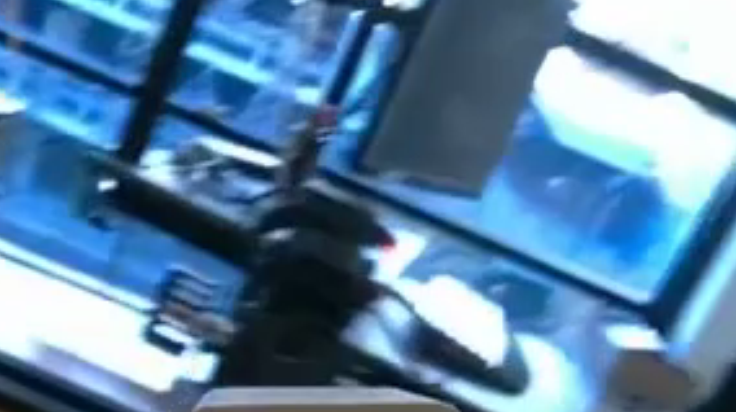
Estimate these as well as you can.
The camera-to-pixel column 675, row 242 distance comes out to three hundred seventy-three centimetres.
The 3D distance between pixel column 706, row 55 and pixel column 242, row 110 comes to one hundred eighty-one centimetres.
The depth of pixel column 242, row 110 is three hundred thirty-seven centimetres.
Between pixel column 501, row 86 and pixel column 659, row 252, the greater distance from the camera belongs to pixel column 659, row 252.
